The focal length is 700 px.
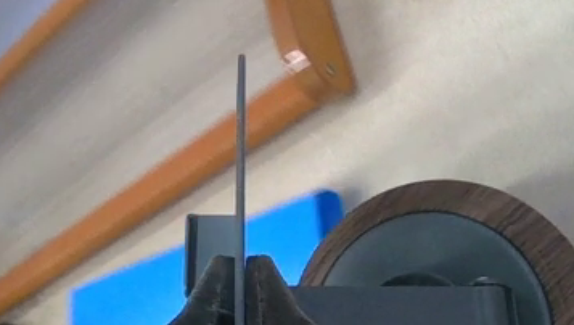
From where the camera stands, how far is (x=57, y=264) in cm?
37.2

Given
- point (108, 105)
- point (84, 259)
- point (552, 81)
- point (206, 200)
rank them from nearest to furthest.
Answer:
point (552, 81), point (206, 200), point (84, 259), point (108, 105)

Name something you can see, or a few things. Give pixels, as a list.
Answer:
- thin black plate (243, 153)

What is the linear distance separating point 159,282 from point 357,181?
4.14 inches

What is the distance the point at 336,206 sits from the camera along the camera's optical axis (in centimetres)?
27.9

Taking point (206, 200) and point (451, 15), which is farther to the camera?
point (206, 200)

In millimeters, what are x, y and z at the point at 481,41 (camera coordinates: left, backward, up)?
(-74, -274, 46)

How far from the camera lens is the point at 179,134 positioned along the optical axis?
0.37 meters

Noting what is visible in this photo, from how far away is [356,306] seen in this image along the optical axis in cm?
16.7

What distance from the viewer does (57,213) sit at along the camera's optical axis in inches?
16.69

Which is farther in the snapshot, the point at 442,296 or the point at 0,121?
the point at 0,121

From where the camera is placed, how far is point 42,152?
454 mm

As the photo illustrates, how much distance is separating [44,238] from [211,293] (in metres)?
0.34

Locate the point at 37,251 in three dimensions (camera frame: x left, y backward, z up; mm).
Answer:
(142, -387, -51)

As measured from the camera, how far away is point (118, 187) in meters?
0.39

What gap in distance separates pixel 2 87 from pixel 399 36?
0.32m

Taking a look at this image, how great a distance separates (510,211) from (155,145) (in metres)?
0.23

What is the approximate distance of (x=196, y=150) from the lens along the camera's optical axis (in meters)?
0.33
